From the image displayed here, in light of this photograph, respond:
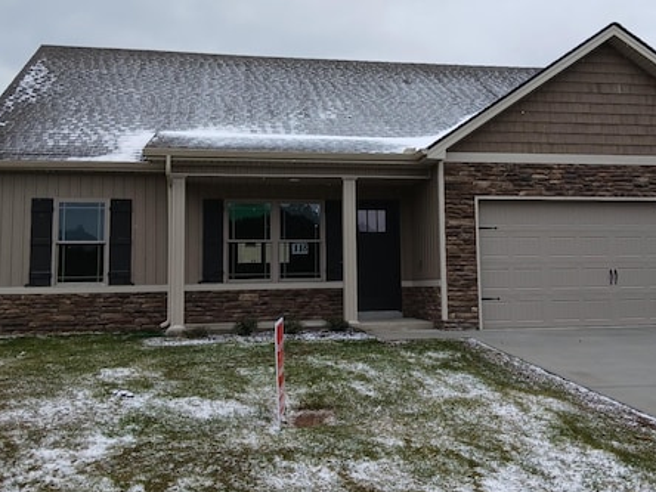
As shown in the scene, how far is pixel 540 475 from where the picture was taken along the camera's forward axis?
175 inches

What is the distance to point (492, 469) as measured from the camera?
14.9ft

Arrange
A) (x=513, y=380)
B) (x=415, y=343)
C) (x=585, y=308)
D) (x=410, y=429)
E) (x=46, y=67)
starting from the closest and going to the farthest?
1. (x=410, y=429)
2. (x=513, y=380)
3. (x=415, y=343)
4. (x=585, y=308)
5. (x=46, y=67)

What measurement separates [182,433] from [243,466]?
0.90 m

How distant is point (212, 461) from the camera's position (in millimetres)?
4570

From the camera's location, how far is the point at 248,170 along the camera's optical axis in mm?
10856

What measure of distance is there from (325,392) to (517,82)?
465 inches

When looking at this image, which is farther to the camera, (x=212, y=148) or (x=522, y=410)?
(x=212, y=148)

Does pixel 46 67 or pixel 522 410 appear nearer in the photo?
pixel 522 410

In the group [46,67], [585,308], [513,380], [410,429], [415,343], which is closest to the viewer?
[410,429]

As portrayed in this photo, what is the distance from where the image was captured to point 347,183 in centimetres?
1104

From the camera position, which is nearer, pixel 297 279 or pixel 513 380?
pixel 513 380

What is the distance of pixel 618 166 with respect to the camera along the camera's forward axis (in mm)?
11306

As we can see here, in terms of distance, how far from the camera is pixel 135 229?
1150 centimetres

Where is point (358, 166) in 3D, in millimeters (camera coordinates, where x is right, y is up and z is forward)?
(498, 1309, 11016)

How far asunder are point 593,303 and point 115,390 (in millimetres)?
7937

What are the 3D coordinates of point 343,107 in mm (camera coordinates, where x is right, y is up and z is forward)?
(317, 2824, 13625)

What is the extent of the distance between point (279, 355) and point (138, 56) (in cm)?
1186

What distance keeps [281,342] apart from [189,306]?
6.21 meters

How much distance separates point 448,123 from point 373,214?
254cm

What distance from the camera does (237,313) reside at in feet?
38.3

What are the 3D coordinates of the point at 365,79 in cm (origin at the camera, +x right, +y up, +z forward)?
(86, 381, 1525)

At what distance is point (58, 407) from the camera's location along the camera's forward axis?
5940mm
